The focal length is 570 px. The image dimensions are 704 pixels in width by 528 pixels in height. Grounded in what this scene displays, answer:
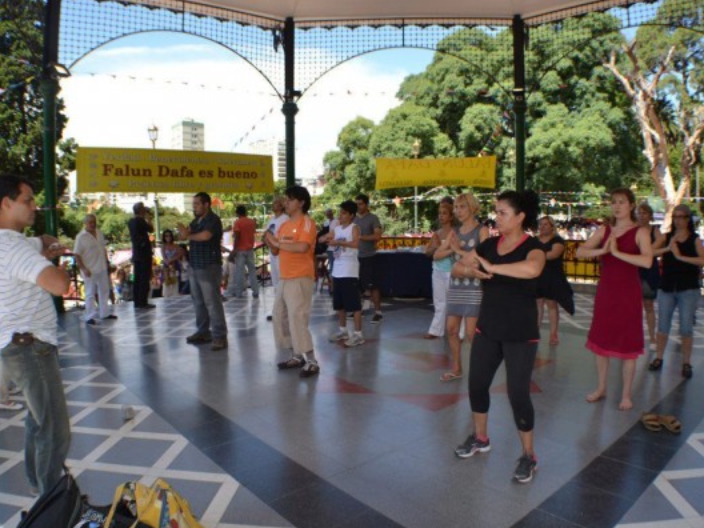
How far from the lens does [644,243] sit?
4366 millimetres

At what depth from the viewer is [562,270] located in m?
6.19

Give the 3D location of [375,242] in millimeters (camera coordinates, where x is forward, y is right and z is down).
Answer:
(7896, 320, -302)

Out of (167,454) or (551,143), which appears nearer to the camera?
(167,454)

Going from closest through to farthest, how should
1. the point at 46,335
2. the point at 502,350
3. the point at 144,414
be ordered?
the point at 46,335 < the point at 502,350 < the point at 144,414

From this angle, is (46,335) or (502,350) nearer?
(46,335)

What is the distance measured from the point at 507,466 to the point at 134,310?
7674mm

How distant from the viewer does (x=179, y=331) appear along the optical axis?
7.94m

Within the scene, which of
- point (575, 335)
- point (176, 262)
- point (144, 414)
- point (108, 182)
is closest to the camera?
point (144, 414)

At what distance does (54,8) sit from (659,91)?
27.8m

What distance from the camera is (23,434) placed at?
4.29m

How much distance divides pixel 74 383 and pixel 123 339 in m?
1.92

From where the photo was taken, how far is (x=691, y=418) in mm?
4462

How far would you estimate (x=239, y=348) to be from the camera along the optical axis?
6849mm

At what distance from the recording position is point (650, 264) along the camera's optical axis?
4194mm

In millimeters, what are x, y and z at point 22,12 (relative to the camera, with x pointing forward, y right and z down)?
(8859, -5114, -3894)

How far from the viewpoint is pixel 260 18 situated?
9.91m

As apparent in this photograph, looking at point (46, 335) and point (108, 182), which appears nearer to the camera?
point (46, 335)

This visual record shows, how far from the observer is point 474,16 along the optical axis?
1021 cm

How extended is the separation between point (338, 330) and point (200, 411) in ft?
11.0

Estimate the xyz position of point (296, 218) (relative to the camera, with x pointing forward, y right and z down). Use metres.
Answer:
(5.35, -0.52, -0.43)

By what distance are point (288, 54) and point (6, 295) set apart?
27.1ft

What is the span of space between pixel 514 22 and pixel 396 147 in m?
13.7
